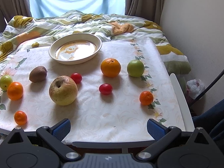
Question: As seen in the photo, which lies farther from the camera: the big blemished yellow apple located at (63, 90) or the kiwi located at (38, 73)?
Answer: The kiwi.

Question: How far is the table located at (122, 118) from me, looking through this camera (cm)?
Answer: 28.1 cm.

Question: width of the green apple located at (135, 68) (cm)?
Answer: 5.2 cm.

